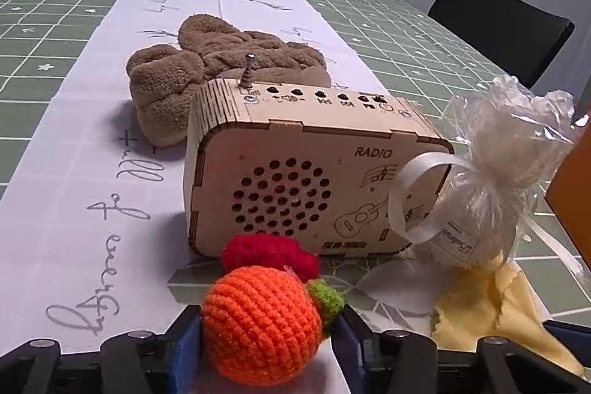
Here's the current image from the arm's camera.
Prompt: Sweeping your gaze down the frame from its upper edge, which would you notice first, the radio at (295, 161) or the orange ball?
Response: the radio

Prompt: With the camera turning leftward, would whatever is at the centre of the current view leave the shot earlier or later than the brown plush towel at (166, 74)?
Response: earlier

Prompt: Turn the image upside down: which of the orange ball or the radio would now appear higher?
Response: the orange ball

